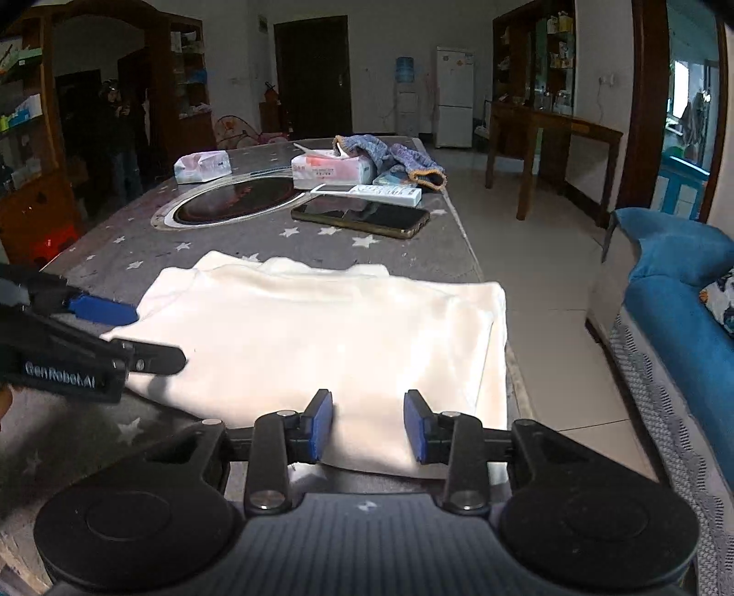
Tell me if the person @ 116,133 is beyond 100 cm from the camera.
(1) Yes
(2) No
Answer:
1
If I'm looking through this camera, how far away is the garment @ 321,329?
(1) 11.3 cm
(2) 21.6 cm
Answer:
2
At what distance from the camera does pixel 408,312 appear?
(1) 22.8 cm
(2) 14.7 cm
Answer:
1
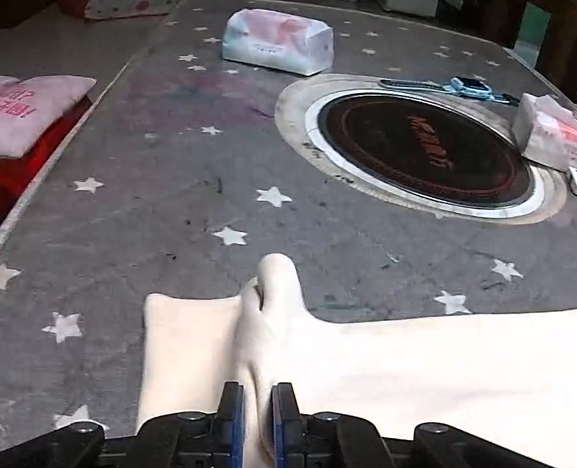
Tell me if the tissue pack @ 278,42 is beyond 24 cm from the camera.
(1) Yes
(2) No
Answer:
1
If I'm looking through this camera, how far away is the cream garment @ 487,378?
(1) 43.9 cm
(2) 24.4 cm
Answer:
2
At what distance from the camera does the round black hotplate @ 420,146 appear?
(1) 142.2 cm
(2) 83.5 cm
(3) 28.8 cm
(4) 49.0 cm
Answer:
4
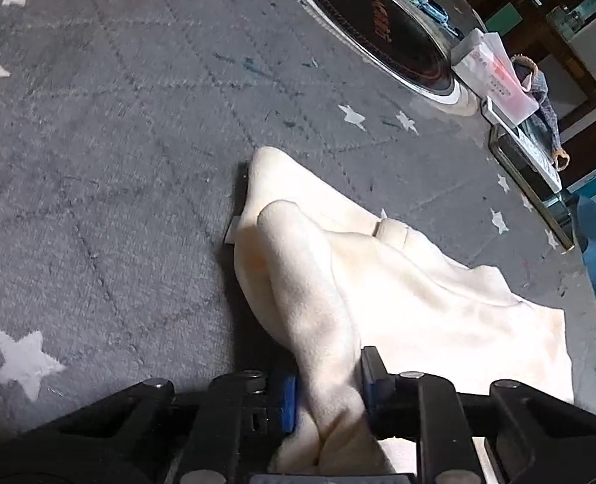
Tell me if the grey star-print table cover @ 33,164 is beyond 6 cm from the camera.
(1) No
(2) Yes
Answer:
2
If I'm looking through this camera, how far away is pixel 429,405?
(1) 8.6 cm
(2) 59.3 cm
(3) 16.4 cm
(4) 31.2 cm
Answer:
1
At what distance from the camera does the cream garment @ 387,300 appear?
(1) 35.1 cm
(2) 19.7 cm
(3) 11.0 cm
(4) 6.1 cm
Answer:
2
